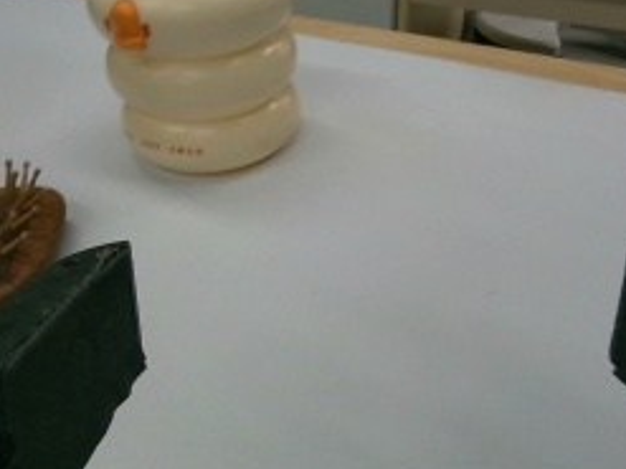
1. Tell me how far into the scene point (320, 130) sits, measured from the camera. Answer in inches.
13.2
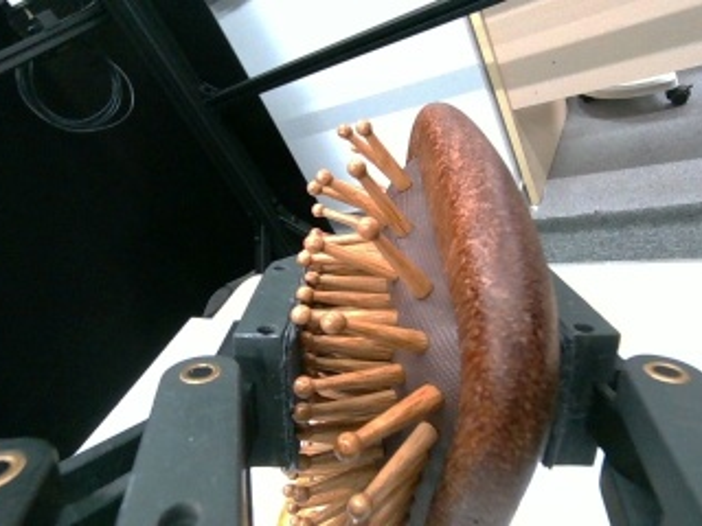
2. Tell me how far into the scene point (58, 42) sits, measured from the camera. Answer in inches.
45.5
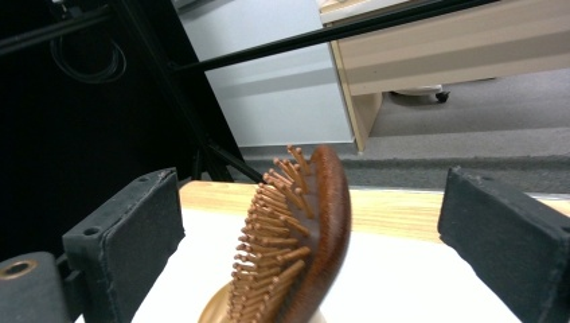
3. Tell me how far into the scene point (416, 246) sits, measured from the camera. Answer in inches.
12.4
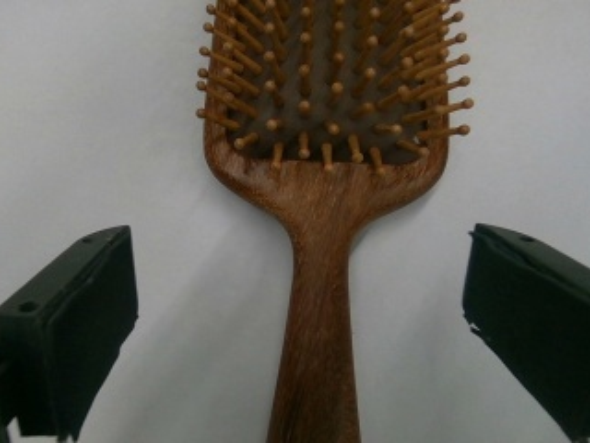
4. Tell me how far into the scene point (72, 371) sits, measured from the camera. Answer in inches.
2.5
